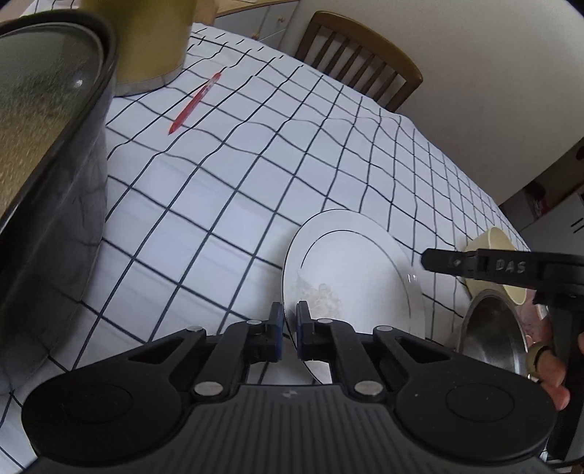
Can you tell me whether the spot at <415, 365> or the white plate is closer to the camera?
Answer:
spot at <415, 365>
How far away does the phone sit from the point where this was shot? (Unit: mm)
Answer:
Not visible
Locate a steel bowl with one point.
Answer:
<492, 331>
